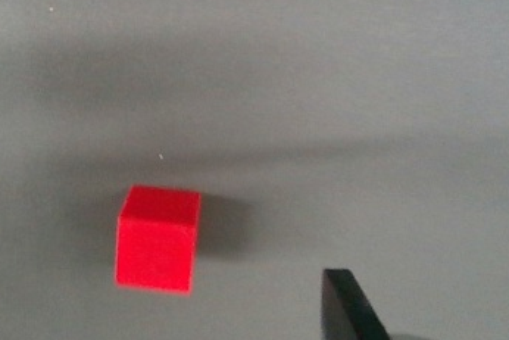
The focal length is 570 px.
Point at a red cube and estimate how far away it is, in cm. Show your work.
Location: (156, 234)
Edges: (151, 289), (162, 189)
Span in pixels = √((162 − 151)² + (289 − 189)²) = 101 px
Actual span ≈ 4.6 cm
Distance = focal length × actual span ÷ span in pixels = 570 × 4.6 ÷ 101 = 26.0 cm
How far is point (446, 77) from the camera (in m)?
0.256
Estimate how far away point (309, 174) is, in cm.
27.3
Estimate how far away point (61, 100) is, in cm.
27.4
